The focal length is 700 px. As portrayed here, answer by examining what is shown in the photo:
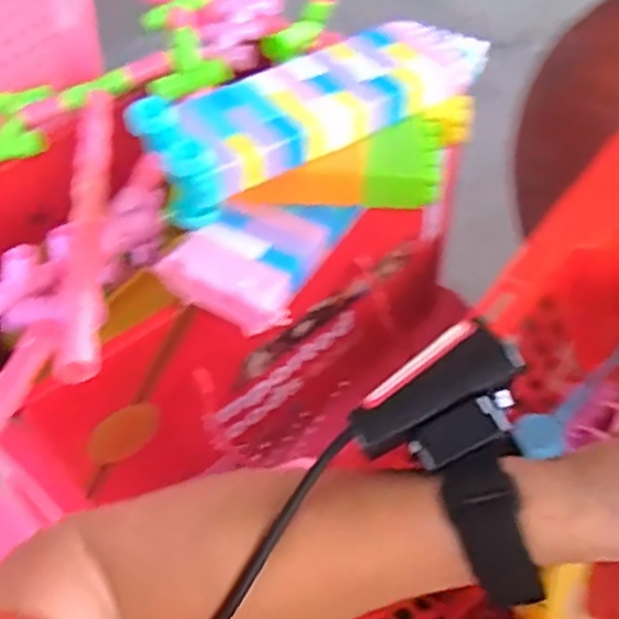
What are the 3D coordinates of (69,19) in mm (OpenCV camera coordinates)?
(-223, -270, 635)

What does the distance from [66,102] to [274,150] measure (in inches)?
9.85

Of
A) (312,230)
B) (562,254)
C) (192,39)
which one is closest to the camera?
(562,254)

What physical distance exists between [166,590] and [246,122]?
25.8cm

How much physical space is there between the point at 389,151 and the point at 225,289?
0.419ft

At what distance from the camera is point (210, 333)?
46.9 centimetres

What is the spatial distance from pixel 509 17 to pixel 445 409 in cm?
184.4

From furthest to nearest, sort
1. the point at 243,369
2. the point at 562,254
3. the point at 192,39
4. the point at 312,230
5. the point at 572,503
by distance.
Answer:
1. the point at 192,39
2. the point at 243,369
3. the point at 312,230
4. the point at 562,254
5. the point at 572,503

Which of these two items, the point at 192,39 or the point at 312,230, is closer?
the point at 312,230

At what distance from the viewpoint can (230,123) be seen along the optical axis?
40.3cm

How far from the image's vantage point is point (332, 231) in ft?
1.433

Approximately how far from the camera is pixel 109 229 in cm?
45.0

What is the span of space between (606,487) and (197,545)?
153 millimetres

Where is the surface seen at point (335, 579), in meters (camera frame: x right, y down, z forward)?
(0.010, 0.106, 0.280)

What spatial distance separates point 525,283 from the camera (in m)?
0.355

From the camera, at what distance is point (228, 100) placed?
42.5 cm

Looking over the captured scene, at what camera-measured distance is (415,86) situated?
43.2cm

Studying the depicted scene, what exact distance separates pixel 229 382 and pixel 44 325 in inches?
5.48

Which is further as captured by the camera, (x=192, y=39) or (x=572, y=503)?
(x=192, y=39)

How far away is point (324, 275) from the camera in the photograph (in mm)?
521

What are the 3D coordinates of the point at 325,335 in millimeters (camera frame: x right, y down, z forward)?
(12, 20, 550)

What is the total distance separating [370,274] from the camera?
0.544 m
